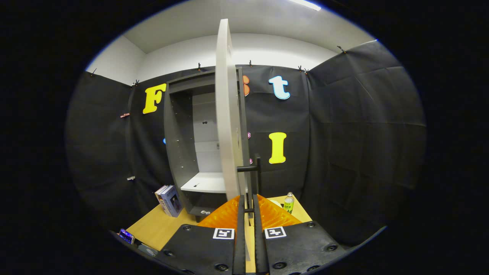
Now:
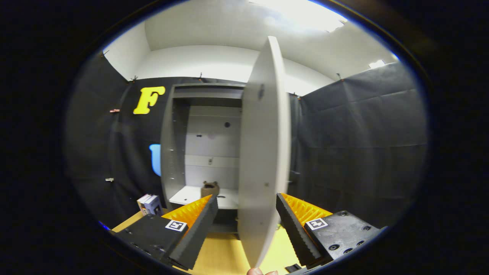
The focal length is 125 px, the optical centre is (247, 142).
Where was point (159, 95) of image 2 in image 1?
[162, 92]
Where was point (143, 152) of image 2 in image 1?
[158, 147]
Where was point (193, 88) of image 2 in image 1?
[188, 80]
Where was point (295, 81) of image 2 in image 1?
[297, 58]
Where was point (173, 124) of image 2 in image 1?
[176, 117]
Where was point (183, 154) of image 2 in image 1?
[192, 142]
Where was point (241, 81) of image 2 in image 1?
[240, 64]
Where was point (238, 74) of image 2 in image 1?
[236, 56]
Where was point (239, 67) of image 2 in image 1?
[237, 50]
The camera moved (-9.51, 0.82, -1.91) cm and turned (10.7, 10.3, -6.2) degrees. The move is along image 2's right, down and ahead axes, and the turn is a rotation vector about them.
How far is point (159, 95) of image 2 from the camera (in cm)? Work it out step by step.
Same point in image 1: (162, 92)
Lens distortion: too large to triangulate
Depth ≈ 81.6 cm
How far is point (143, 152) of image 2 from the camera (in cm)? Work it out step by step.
Same point in image 1: (158, 147)
Lens distortion: too large to triangulate
Depth ≈ 73.7 cm
